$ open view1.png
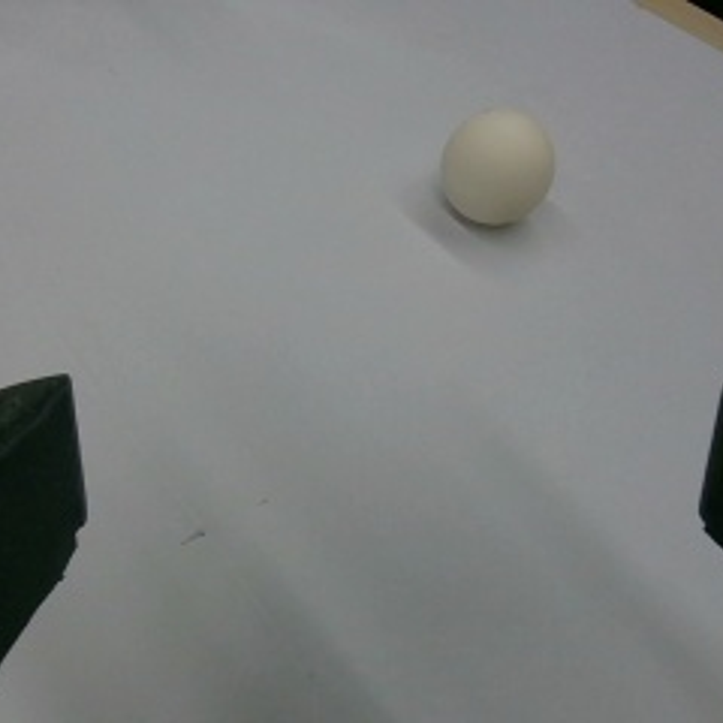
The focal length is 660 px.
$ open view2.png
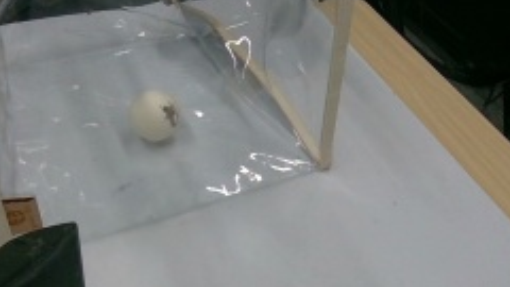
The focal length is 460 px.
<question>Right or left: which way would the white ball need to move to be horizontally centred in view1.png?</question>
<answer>left</answer>
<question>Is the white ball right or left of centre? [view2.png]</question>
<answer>left</answer>
